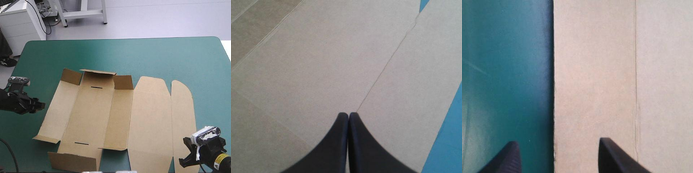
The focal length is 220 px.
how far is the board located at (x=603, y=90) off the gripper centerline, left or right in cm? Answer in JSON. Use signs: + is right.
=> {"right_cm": 5.3}
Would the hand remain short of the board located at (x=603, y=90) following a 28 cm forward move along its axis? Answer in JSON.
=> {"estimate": false}
